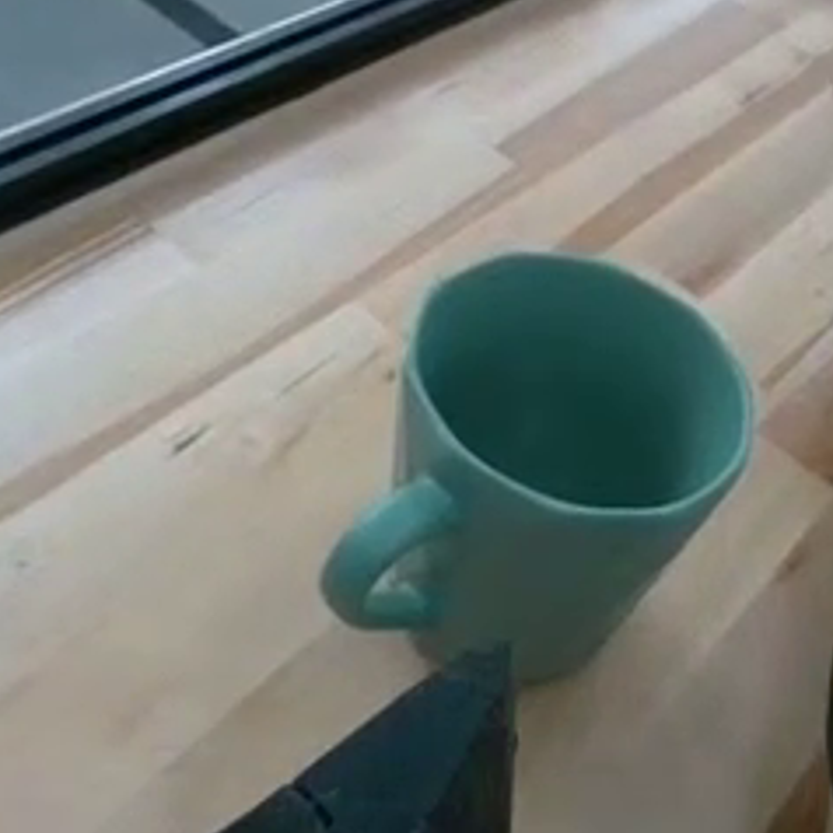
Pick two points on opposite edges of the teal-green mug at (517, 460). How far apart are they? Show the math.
Actual size ≈ 7.6 cm
Edge pixels: (397, 415), (698, 529)
Apparent size = √((698 − 397)² + (529 − 415)²) = 322 px
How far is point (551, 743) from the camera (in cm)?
32.7
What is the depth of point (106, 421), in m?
0.35
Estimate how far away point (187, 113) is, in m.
0.43
